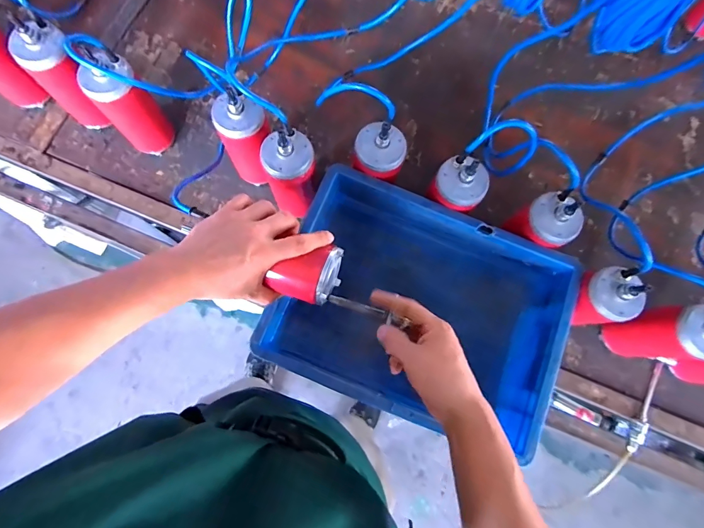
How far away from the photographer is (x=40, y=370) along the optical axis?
331 mm

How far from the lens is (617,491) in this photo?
1269mm

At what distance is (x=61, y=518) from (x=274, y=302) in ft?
1.017

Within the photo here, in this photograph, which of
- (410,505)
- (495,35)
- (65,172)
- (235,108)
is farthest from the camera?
(410,505)

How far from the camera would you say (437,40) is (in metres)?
0.780

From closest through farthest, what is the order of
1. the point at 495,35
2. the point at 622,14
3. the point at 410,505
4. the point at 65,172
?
the point at 622,14 → the point at 65,172 → the point at 495,35 → the point at 410,505

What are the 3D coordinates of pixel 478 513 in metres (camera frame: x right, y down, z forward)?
(0.122, 0.240, 0.367)

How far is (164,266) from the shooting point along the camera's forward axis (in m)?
0.403

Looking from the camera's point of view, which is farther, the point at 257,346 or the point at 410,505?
the point at 410,505

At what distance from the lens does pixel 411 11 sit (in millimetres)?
777

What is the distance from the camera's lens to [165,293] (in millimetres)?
395

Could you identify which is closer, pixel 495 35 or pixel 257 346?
pixel 257 346

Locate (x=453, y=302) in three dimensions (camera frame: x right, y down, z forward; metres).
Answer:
(0.175, 0.065, 0.651)

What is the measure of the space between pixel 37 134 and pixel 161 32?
303 mm

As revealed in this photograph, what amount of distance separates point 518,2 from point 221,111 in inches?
15.55

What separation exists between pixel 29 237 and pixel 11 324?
1.519 meters

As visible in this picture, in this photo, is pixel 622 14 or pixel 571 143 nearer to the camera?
pixel 622 14

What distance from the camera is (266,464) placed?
36.6 cm

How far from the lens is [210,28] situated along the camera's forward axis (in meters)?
0.766

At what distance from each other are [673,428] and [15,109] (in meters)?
1.296

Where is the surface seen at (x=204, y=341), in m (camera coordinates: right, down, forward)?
(-0.527, 0.279, 1.379)

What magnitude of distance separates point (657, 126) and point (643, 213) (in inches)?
7.08

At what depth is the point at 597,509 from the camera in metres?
1.303
